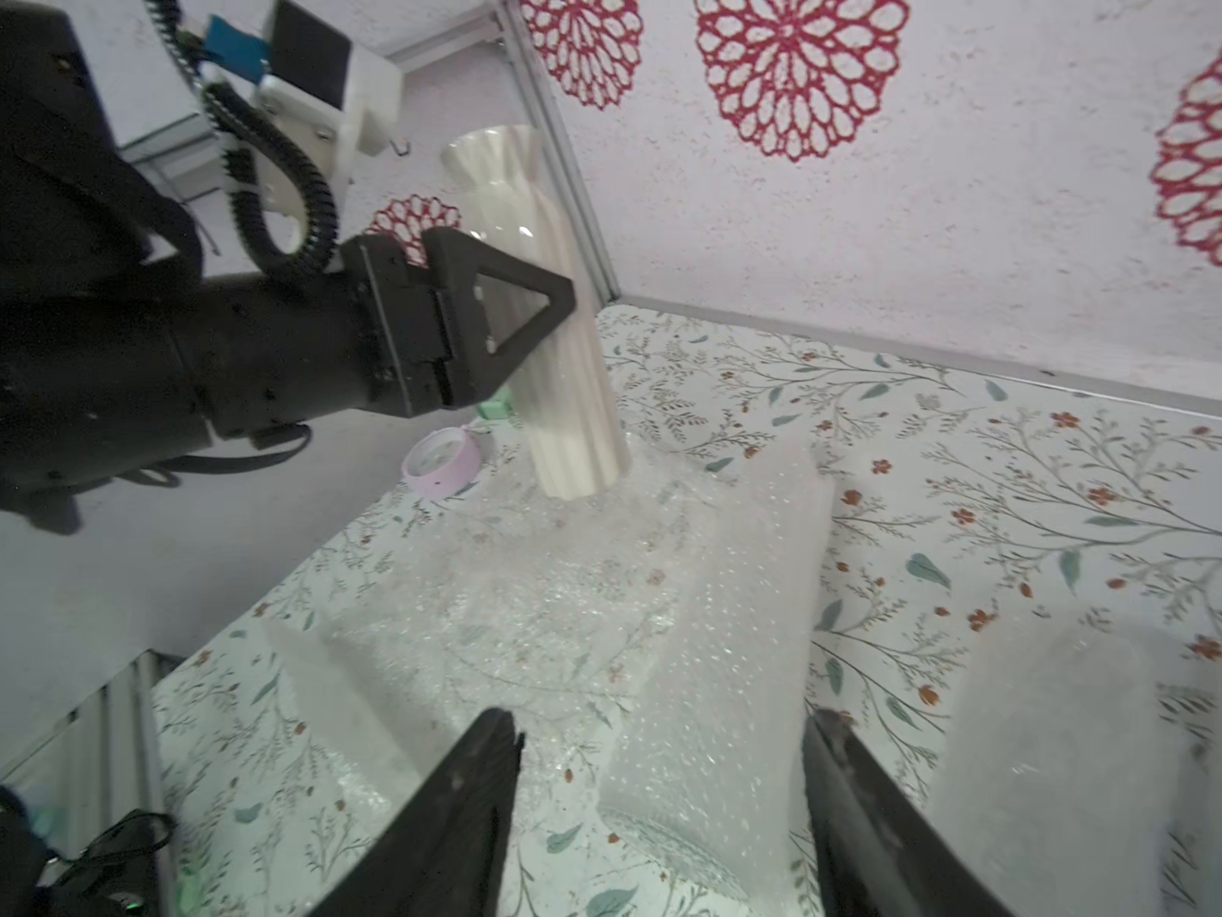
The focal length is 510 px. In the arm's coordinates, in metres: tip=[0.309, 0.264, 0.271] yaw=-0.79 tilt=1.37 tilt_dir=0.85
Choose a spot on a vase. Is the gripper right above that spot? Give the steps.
Vase: pixel (566, 397)
Spot straight below the gripper: below the picture
Error right in the picture ≈ -0.066 m
Error up in the picture ≈ 0.189 m
Picture right, in the arm's axes = (cos(yaw), sin(yaw)) = (cos(-0.79), sin(-0.79)) = (0.704, -0.710)
Picture up, in the arm's axes = (-sin(yaw), cos(yaw)) = (0.710, 0.704)
Move = error right × picture right + error up × picture up = -0.066 × (0.704, -0.710) + 0.189 × (0.710, 0.704) = (0.088, 0.180) m
Goal = tip + move = (0.309, 0.264) + (0.088, 0.180) = (0.397, 0.444) m
Length of the move = √(0.088² + 0.180²) = 0.200 m
Lined up (within 0.02 m)? 0.200 ≥ 0.02, so no
